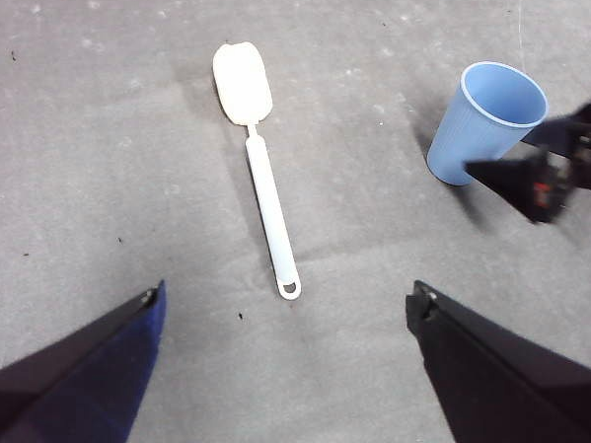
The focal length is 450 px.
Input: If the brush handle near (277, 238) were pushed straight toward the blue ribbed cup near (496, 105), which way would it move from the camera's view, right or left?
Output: Right.
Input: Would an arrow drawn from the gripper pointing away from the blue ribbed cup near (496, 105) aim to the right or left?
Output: Left.
